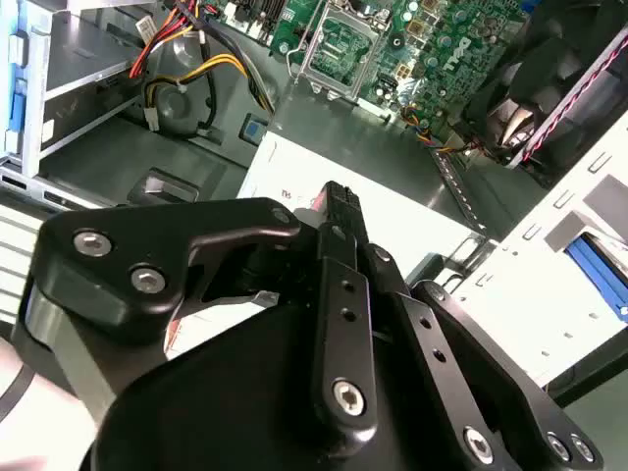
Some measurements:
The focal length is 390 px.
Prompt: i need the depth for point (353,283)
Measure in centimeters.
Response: Approximately 9.7 centimeters.

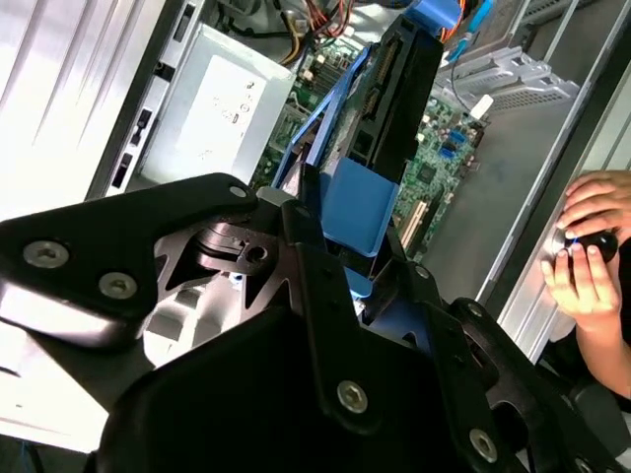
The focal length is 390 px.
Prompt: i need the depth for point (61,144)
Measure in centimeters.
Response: Approximately 41.3 centimeters.

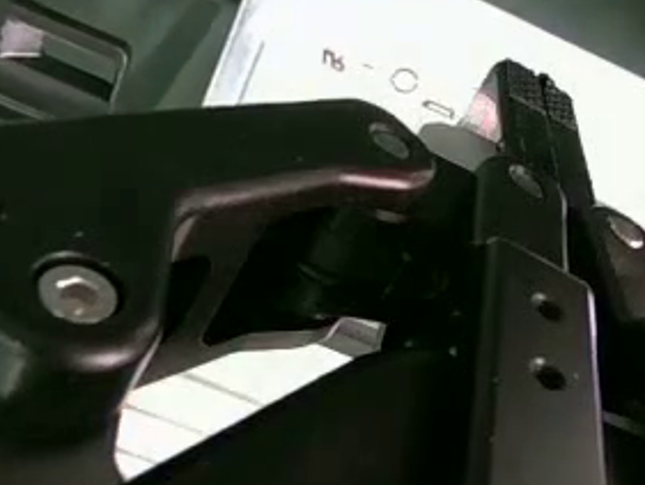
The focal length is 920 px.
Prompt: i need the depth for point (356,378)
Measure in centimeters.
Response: Approximately 8.6 centimeters.

